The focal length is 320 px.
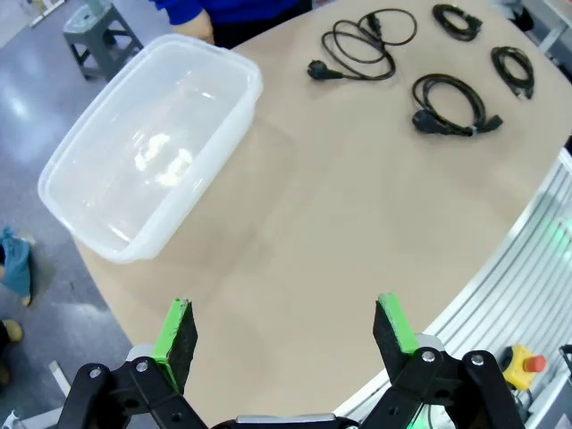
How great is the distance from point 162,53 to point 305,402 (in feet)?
1.890

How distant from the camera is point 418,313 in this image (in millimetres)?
444

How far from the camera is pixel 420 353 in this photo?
0.093 meters

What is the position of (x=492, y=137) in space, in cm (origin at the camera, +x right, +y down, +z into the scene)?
(40.9, -16.6, 53.2)

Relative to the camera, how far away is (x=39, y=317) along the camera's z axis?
4.119 ft

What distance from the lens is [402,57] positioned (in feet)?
1.892

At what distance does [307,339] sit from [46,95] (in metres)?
2.211

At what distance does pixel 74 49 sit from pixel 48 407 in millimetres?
1951

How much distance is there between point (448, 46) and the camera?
59.7 centimetres

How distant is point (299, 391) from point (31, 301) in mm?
1592

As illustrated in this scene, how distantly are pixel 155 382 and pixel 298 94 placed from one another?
53.8 centimetres

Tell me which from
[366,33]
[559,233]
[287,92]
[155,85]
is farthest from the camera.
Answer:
[559,233]

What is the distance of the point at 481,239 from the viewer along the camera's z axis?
476 millimetres

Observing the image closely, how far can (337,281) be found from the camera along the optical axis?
0.457 meters

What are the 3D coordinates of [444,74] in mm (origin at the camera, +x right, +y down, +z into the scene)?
(328, -300, 560)

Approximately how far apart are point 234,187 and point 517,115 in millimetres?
618

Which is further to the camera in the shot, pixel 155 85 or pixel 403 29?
pixel 403 29

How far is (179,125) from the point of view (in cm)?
51.2

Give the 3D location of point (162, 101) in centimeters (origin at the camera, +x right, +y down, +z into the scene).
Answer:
(-21.5, -21.1, 51.7)

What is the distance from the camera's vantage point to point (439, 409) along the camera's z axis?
52.8cm

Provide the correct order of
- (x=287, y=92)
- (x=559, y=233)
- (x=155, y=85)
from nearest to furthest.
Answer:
(x=155, y=85)
(x=287, y=92)
(x=559, y=233)

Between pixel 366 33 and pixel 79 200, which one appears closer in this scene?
pixel 79 200

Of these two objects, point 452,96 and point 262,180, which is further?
point 452,96
